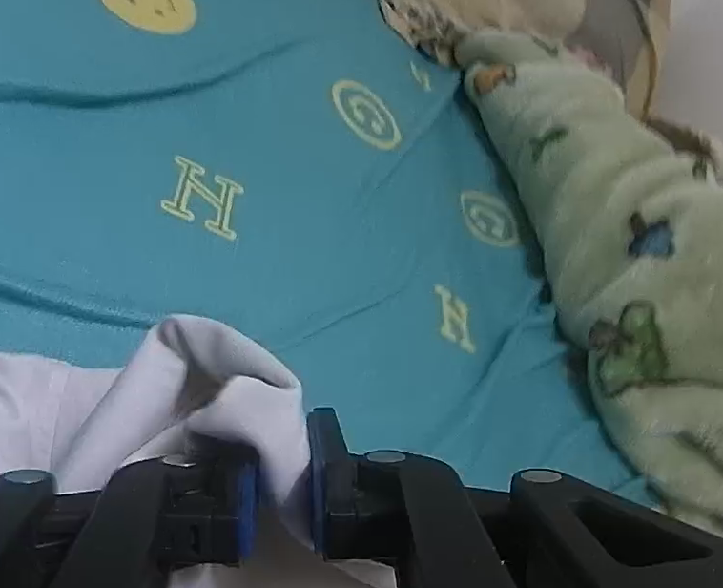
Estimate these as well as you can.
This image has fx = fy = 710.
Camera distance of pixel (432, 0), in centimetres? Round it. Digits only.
79

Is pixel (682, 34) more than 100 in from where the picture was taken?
No.

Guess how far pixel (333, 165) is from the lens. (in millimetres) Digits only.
456

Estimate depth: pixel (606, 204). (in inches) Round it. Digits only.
24

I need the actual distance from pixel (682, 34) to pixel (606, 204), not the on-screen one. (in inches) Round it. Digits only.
34

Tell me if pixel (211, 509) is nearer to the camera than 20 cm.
Yes.

